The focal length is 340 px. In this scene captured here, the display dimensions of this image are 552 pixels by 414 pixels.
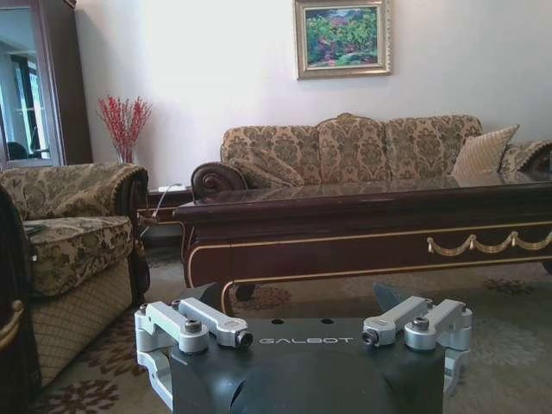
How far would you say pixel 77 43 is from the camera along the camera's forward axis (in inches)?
106.27

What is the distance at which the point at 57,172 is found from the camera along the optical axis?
147.9 cm

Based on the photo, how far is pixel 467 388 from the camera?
2.830ft

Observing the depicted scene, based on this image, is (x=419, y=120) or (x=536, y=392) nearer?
(x=536, y=392)

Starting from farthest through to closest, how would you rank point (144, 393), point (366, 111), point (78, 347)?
point (366, 111) > point (78, 347) > point (144, 393)

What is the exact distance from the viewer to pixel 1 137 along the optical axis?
2.42m

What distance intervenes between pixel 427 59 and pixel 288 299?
2447 mm

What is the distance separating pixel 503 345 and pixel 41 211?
1.75m

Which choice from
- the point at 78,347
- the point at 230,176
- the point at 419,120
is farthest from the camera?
the point at 419,120

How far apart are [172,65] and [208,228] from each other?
2434mm

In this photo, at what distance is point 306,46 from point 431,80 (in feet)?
3.60

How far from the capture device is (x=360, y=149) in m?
2.60

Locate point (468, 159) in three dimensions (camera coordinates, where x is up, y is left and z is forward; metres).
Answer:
(0.366, -1.349, 2.382)

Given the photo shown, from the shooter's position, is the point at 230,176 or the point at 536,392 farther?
the point at 230,176

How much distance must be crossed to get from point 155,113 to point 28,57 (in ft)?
2.99

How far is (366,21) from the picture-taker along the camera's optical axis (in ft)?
9.16

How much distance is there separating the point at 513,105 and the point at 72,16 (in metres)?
3.71

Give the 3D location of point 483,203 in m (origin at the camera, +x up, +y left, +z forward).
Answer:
(0.020, -0.505, 0.827)

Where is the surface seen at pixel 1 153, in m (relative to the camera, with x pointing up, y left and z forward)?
(0.417, 1.984, 2.423)

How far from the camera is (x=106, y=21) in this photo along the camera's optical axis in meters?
2.74

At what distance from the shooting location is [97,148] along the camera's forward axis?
283.7 centimetres

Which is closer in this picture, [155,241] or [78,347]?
[78,347]

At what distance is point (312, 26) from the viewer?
278.5cm
